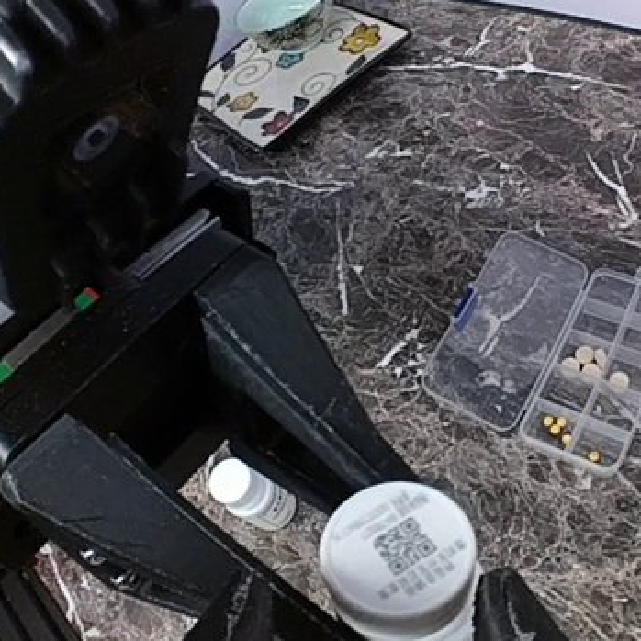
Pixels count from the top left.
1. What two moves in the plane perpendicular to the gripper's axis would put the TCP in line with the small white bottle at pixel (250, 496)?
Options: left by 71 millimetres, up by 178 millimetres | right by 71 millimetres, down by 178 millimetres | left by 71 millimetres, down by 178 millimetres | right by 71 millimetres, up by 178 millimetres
left by 71 millimetres, down by 178 millimetres
